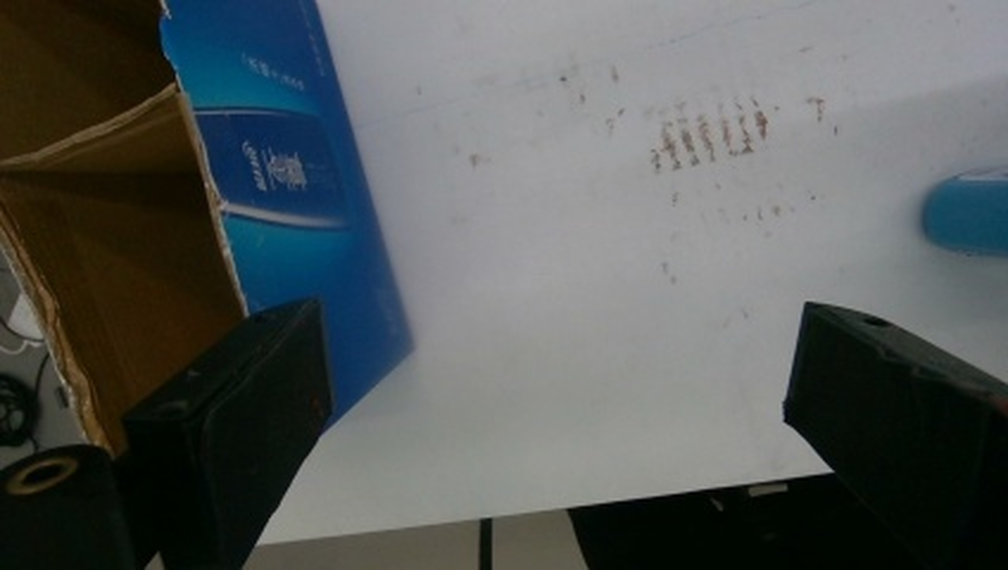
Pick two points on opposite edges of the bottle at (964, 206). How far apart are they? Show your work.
Real size ~ 4.3 cm
Endpoints: (964, 174), (964, 250)
Size in the image = 250 - 174 = 76 px
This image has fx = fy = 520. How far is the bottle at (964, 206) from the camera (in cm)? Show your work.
Distance from the camera = focal length * real size / size in the image = 520 * 4.3 / 76 = 29.4 cm
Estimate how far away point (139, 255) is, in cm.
26.9
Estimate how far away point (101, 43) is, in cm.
27.8
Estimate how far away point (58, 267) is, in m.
0.226
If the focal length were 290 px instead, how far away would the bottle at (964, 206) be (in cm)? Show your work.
Distance from the camera = focal length * real size / size in the image = 290 * 4.3 / 76 = 16.4 cm
